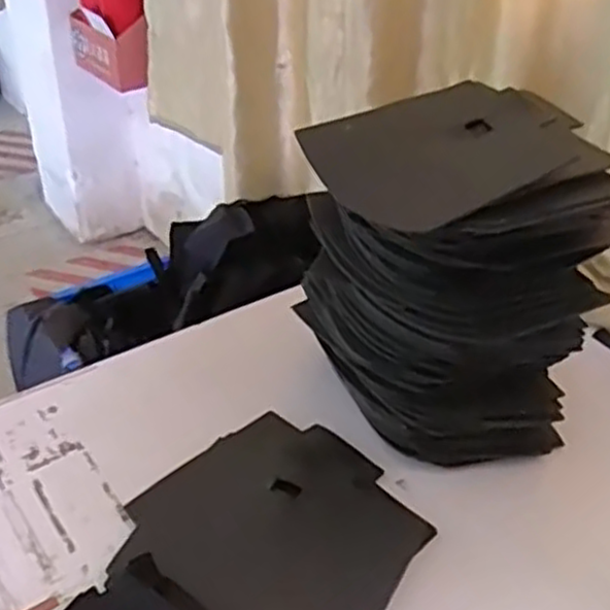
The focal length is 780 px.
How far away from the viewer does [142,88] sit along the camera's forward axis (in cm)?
199.8

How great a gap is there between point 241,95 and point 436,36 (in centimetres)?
51.9

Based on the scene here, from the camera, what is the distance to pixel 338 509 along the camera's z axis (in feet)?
2.256

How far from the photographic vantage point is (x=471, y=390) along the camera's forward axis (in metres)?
0.693

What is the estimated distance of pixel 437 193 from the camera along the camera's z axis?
597 mm

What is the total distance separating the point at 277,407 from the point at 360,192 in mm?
278

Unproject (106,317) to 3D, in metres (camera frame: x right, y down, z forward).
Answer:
(-0.301, 0.019, 1.183)

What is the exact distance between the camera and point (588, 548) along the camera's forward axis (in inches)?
26.19

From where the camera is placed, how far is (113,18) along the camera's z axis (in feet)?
6.296

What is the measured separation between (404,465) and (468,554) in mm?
108

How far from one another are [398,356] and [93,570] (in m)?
0.319

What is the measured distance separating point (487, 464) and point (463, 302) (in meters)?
0.175

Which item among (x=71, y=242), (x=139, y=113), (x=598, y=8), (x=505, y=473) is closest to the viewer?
(x=505, y=473)

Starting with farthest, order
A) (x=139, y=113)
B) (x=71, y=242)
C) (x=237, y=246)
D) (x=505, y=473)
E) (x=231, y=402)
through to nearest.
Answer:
(x=71, y=242), (x=139, y=113), (x=237, y=246), (x=231, y=402), (x=505, y=473)

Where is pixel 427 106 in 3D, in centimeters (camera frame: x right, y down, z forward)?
(11.4, -18.5, 71.4)

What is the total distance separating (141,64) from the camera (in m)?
1.952

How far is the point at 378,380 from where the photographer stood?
73.6 cm

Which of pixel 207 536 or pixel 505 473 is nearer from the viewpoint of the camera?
pixel 207 536

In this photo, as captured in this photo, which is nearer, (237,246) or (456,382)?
(456,382)

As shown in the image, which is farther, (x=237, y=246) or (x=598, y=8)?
(x=237, y=246)

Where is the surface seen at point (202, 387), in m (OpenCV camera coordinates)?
(-0.112, 0.091, 0.858)

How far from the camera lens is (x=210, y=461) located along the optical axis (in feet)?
2.433

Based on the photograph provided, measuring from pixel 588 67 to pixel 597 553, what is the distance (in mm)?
625
